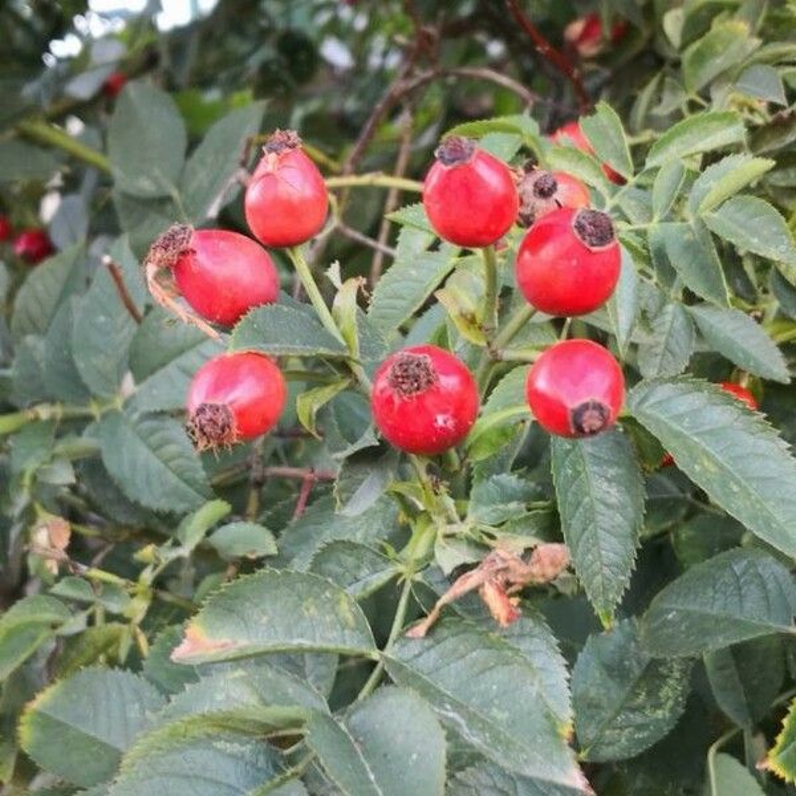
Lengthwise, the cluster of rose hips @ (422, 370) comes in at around seven centimetres.
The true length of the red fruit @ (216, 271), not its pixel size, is two centimetres.
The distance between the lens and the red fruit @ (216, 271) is twenty-seven centimetres.
